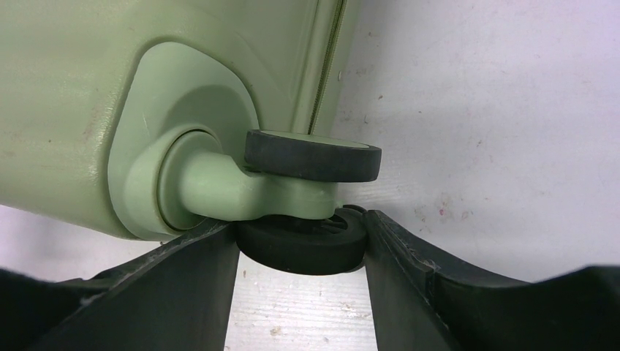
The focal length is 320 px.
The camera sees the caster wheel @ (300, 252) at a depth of 10.5 centimeters.
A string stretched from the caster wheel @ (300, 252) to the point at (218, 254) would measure 2.8 centimeters.
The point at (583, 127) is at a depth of 27.8 centimeters.
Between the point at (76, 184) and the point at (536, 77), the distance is 36.0 centimeters.
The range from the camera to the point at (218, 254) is 10.6 centimeters.
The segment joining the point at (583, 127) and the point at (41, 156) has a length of 38.0 centimeters.
